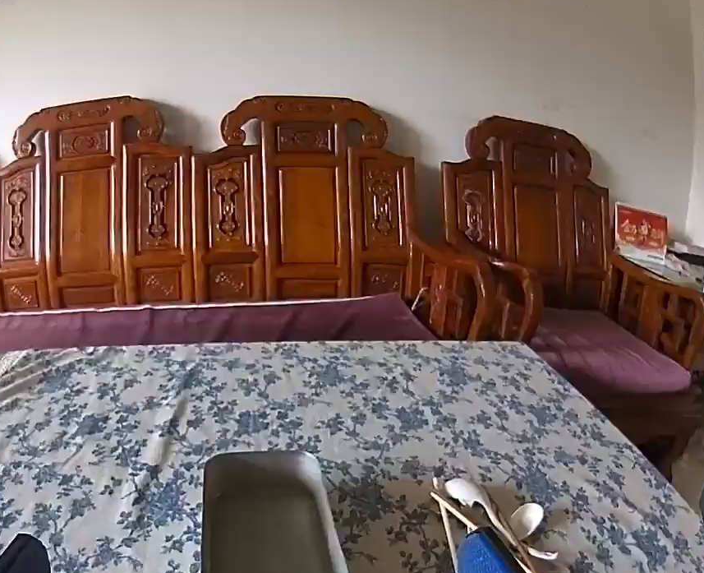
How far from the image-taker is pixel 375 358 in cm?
91.2

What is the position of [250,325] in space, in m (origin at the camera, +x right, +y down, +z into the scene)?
(-0.269, 0.103, 1.320)

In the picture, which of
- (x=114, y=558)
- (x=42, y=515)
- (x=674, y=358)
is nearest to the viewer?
(x=114, y=558)

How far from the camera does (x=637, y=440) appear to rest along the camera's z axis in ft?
4.069

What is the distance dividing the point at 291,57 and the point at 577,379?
49.90 inches

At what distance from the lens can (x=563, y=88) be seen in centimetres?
171.6

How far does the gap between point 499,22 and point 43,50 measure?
5.131 ft

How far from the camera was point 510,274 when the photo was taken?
1.242 metres

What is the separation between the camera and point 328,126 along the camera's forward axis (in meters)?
1.576

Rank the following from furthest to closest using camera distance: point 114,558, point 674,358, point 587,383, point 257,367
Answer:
1. point 674,358
2. point 587,383
3. point 257,367
4. point 114,558

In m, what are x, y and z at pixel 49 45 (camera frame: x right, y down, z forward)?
(-0.944, -0.883, 1.358)

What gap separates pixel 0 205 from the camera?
4.548ft

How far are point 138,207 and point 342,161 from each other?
2.153 ft

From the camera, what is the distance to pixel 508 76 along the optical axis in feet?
5.503

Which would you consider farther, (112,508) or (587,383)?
(587,383)

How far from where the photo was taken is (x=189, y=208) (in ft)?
4.960

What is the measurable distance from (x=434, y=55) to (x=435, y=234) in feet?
2.079

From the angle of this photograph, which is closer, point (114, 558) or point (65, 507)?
point (114, 558)

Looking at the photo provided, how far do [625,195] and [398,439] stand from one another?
1698 millimetres

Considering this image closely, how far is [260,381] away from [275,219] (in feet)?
2.824

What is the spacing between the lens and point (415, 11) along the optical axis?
1570mm

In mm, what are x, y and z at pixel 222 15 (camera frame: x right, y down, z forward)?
(-369, -914, 1462)

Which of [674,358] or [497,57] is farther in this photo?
[497,57]
